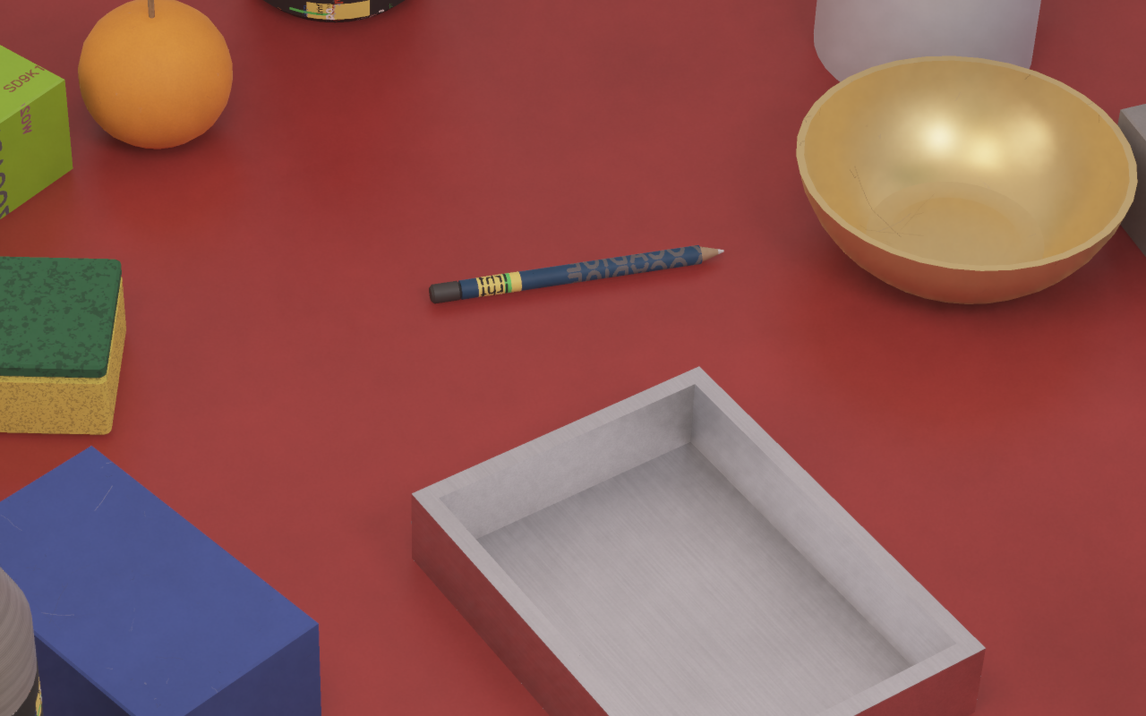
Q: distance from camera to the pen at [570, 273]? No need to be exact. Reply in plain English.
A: About 126 centimeters from the camera.
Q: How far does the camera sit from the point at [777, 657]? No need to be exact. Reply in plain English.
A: Roughly 112 centimeters from the viewpoint.
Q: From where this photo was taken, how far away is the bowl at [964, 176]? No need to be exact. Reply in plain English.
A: Looks like 131 centimeters.
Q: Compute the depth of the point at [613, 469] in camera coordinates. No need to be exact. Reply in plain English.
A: It's roughly 118 centimeters from the lens.
